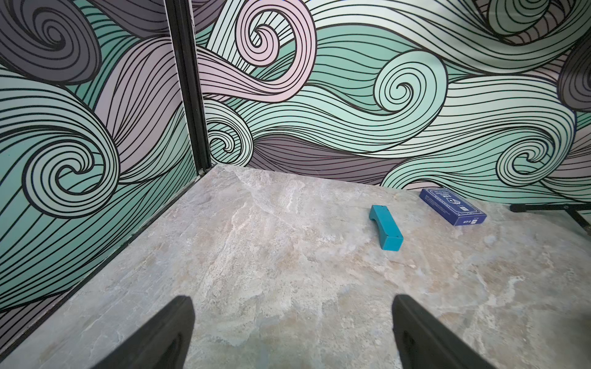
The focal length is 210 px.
Question: Is the storage box at column 460, row 213 farther from the left or right edge of the photo?
Answer: Left

Question: Which way should the camera turn, left or right, for the storage box at column 460, row 213 to still be visible after whatever is at the centre of the current view has left the frame?
Answer: Right

